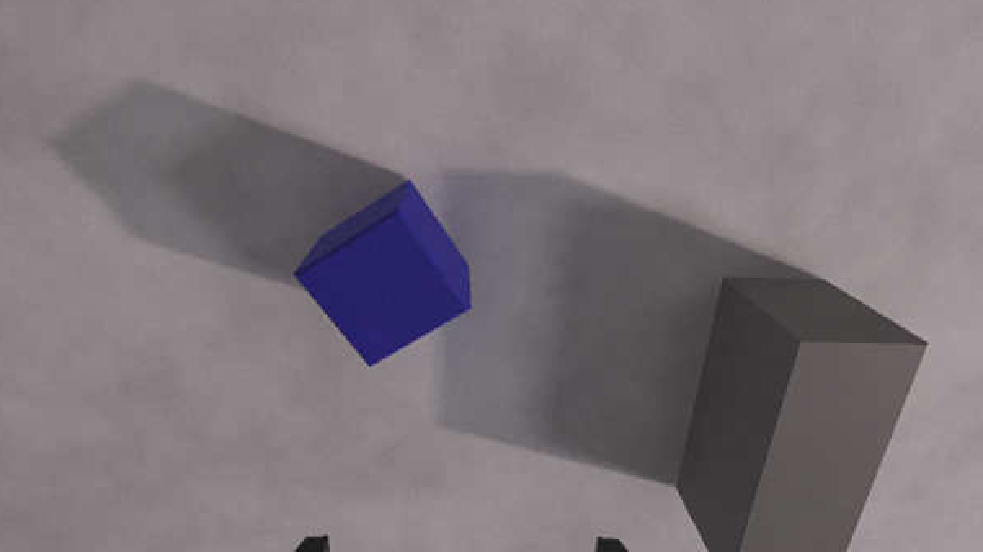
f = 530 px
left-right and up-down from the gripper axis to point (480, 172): 6 mm right / 74 mm up.
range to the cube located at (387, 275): 183 mm.
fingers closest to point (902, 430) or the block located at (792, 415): The block located at (792, 415).
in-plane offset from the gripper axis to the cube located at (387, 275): 26 mm left / 47 mm up.
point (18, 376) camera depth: 243 mm.
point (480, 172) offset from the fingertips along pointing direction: 112 mm.
